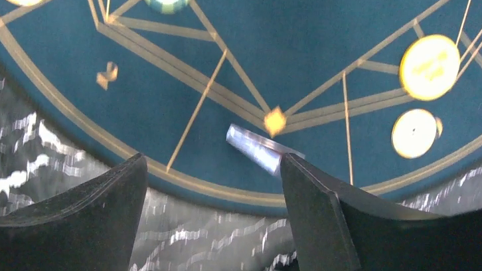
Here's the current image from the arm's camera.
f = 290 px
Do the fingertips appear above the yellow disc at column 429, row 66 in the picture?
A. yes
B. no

B

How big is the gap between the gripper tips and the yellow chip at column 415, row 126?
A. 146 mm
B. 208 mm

B

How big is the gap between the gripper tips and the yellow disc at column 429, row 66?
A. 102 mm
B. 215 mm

B

